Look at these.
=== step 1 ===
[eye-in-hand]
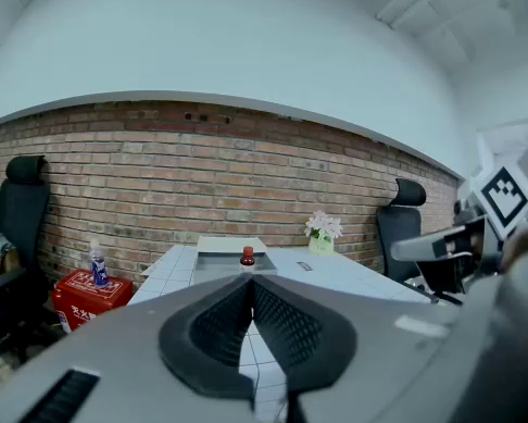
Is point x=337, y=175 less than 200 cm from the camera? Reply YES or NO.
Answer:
YES.
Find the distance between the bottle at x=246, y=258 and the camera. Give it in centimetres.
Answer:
47.8 cm.
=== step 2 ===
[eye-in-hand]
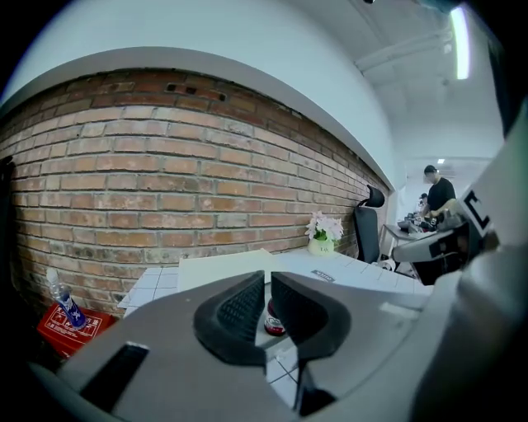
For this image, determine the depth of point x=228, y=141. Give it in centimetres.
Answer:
39.9 cm.
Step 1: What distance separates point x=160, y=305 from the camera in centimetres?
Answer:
6.9 cm.
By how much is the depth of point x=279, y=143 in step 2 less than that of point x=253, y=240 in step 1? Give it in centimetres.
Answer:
16.3 cm.
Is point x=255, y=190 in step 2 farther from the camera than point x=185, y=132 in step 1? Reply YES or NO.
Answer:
NO.
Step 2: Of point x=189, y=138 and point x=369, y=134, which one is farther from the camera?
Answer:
Point x=369, y=134.
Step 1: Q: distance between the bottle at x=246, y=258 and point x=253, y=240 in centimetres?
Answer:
18.8 cm.
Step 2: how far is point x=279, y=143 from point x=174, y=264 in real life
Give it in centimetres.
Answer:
62.0 cm.
